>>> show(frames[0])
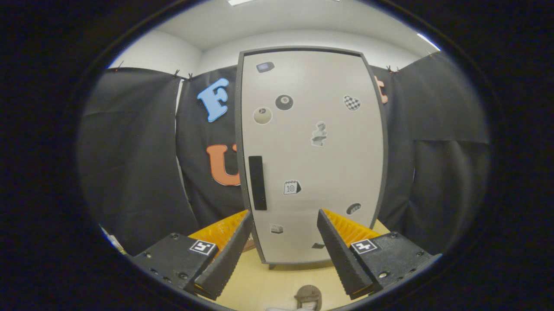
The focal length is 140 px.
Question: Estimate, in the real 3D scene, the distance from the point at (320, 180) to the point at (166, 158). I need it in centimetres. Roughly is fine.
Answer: 103

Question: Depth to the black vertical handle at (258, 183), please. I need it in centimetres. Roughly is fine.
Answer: 33

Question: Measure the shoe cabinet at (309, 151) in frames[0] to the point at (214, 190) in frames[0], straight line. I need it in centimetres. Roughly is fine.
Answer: 84

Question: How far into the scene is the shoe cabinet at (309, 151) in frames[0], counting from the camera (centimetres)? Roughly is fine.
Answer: 32

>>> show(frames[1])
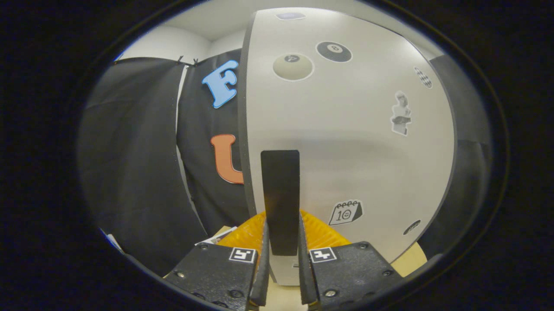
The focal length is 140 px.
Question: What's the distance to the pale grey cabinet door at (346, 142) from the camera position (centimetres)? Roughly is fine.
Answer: 14

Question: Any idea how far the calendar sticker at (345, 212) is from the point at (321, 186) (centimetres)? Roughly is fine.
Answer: 5

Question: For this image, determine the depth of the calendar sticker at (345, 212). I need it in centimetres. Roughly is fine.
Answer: 15

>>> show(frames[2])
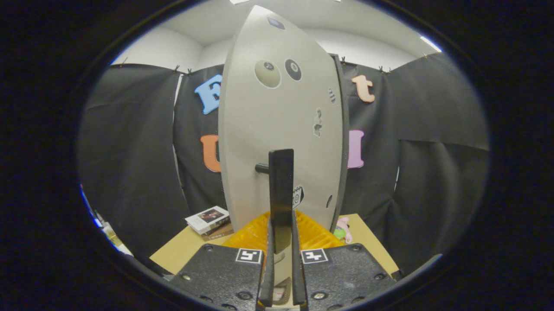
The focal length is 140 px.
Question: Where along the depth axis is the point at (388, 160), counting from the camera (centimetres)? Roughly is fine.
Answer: 93

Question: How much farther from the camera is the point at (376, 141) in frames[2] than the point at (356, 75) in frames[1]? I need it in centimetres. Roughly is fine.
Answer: 80

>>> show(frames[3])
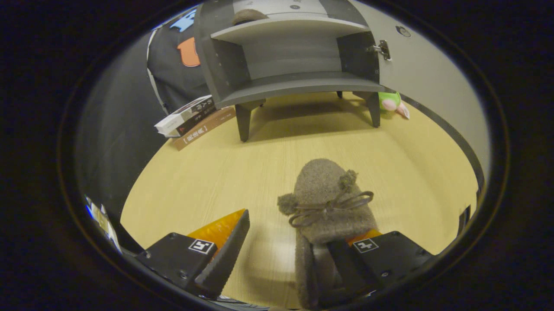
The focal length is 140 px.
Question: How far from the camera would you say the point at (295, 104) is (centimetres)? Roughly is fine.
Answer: 50

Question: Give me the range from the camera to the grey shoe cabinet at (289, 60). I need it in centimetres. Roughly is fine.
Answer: 38

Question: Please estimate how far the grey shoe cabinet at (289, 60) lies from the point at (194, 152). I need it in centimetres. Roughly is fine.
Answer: 48

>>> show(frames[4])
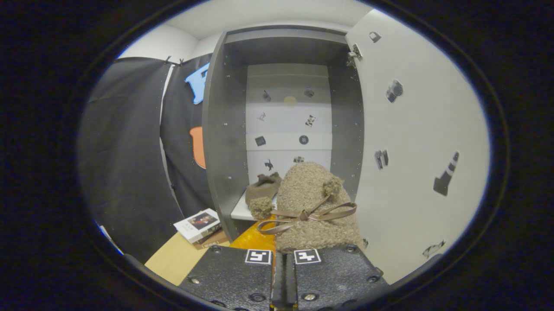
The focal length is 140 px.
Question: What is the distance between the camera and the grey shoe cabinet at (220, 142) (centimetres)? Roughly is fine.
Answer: 34

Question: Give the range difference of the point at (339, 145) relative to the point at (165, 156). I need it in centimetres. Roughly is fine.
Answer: -34

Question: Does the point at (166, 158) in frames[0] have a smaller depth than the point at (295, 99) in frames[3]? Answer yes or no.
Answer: No.

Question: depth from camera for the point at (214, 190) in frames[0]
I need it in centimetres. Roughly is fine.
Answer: 90

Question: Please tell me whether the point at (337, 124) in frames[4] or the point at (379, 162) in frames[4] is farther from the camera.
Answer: point at (337, 124) in frames[4]

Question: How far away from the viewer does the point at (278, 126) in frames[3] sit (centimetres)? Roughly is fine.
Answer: 39

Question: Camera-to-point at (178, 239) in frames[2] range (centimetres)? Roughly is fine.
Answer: 53

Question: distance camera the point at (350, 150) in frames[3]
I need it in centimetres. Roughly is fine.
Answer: 27

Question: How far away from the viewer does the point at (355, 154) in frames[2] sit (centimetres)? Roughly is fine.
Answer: 95

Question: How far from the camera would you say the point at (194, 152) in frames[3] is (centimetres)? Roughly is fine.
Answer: 37

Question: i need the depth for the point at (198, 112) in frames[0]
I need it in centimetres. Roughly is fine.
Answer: 90

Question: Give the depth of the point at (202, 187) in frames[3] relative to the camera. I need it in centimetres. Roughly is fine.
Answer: 24

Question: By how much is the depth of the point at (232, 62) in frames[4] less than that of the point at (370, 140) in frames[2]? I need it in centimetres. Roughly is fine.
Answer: 60

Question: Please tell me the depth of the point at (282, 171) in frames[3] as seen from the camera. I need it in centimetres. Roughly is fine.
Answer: 25

